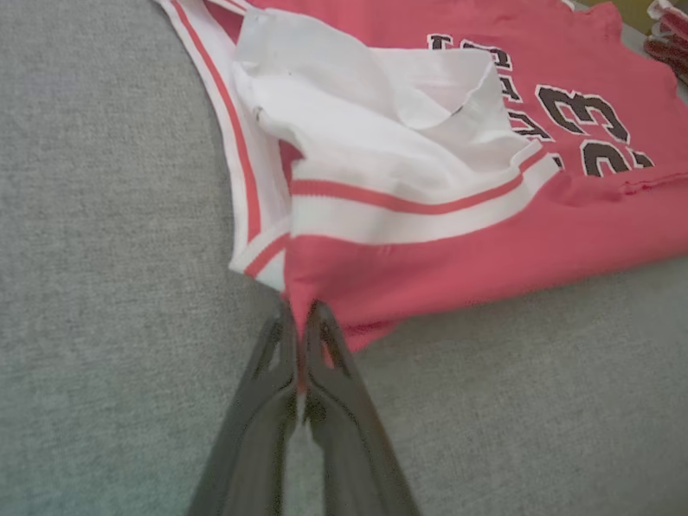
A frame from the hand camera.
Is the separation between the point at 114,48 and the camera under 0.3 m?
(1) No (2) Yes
(2) Yes
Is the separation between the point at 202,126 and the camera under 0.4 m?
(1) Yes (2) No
(1) Yes
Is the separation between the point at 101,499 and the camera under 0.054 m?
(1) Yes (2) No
(2) No
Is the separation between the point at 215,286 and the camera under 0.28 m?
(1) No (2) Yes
(2) Yes
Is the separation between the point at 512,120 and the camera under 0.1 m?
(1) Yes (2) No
(2) No
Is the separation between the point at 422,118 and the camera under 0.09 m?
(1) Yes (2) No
(2) No
